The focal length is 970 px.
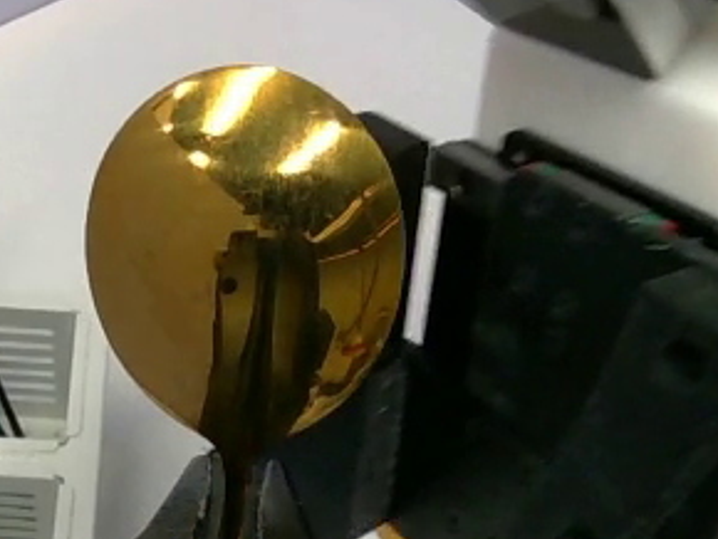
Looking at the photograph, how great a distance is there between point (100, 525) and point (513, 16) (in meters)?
0.45

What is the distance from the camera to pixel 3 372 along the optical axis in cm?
49.9

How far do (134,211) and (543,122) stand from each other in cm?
9.1

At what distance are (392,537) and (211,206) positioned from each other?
1.592ft

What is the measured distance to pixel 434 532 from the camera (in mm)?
218

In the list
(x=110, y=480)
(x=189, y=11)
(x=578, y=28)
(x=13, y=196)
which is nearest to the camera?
(x=578, y=28)

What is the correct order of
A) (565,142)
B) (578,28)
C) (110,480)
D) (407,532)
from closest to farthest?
(578,28) → (565,142) → (407,532) → (110,480)

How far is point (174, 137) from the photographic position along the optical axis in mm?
122

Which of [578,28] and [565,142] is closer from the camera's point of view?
[578,28]

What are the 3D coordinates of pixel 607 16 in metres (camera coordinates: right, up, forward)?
(0.036, 0.037, 0.150)

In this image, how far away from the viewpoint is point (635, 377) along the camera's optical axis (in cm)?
14.6

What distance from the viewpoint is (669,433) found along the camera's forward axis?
14.1cm

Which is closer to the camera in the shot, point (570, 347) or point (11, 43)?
point (570, 347)

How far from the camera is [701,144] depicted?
159mm

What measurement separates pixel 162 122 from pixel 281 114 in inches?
0.59

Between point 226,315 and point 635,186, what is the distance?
0.08 m

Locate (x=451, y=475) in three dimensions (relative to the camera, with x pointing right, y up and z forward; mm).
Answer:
(20, -45, 210)

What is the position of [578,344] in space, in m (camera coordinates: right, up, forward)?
(0.038, -0.013, 0.172)

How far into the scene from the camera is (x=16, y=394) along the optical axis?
518 mm

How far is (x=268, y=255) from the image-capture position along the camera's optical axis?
0.12 meters

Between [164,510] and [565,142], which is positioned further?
[565,142]

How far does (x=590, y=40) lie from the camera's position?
0.16 m

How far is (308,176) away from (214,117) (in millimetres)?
14
